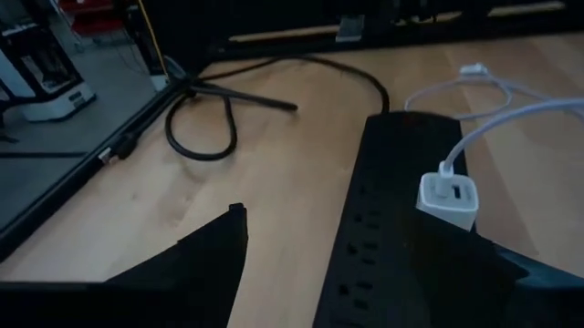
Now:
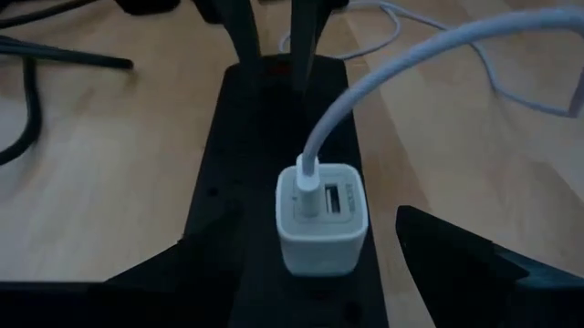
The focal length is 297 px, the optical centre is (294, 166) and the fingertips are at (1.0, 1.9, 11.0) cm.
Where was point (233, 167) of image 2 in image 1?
[376, 179]
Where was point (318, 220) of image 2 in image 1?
[447, 200]
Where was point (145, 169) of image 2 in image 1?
[305, 176]
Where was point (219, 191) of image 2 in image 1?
[366, 192]
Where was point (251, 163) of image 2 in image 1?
[389, 178]
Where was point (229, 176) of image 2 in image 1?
[373, 184]
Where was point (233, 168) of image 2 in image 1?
[376, 179]
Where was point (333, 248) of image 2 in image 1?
[455, 215]
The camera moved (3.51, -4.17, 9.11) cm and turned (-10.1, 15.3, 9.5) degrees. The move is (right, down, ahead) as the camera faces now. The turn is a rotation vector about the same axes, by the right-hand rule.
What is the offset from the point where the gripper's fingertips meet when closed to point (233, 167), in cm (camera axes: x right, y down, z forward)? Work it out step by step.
Same point in image 1: (376, 179)
Lens distortion: small
With the camera's turn undone = (376, 179) rotated by (10.1, -15.3, -9.5) degrees = (292, 120)
Parallax in x = 292 - 233 = 59 px
Pixels from centre = 292 - 294 = -2 px
Depth = (focal length * move right - pixels from centre * move ahead) / parallax = (297 * 3.51 - (-2) * 9.11) / 59 = (1042.47 - (-18.22)) / 59 = 1060.69 / 59 = 18.0 cm
Right of the camera = (x - centre x) * depth / focal length = (233 - 294) * 18.0 / 297 = -3.7 cm
Down from the camera = (y - centre y) * depth / focal length = (167 - 166) * 18.0 / 297 = 0.1 cm
Offset = (right, down, depth) - fingertips = (-3.7, 0.1, 18.0) - (1.0, 1.9, 11.0) = (-4.7, -1.8, 7.0) cm
Would the fingertips close on that exact spot? no
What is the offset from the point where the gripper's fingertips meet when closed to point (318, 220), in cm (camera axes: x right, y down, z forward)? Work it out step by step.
Same point in image 1: (447, 200)
Lens distortion: small
With the camera's turn undone = (447, 200) rotated by (10.1, -15.3, -9.5) degrees = (356, 130)
Parallax in y = 130 - 220 = -90 px
Pixels from centre = 130 - 166 = -36 px
Depth = (focal length * move down - pixels from centre * move ahead) / parallax = (297 * (-4.17) - (-36) * 9.11) / (-90) = (-1238.49 - (-327.96)) / (-90) = -910.53 / (-90) = 10.1 cm
Right of the camera = (x - centre x) * depth / focal length = (318 - 294) * 10.1 / 297 = 0.8 cm
Down from the camera = (y - centre y) * depth / focal length = (220 - 166) * 10.1 / 297 = 1.8 cm
Offset = (right, down, depth) - fingertips = (0.8, 1.8, 10.1) - (1.0, 1.9, 11.0) = (-0.2, -0.1, -0.9) cm
Would the fingertips close on that exact spot? yes
